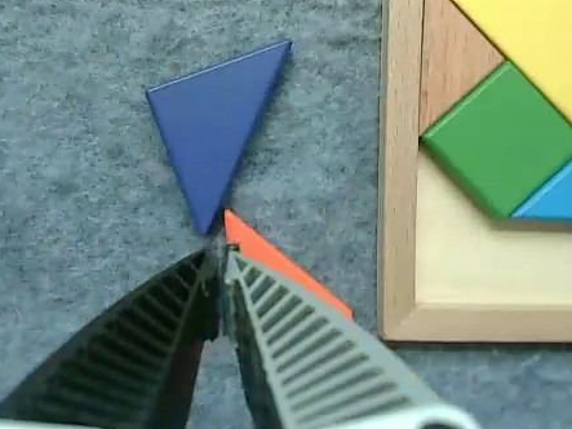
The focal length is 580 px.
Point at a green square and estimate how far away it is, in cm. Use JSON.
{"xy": [504, 140], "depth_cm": 17.4}
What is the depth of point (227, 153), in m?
0.17
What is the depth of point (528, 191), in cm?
17.3
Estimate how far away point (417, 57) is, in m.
0.18
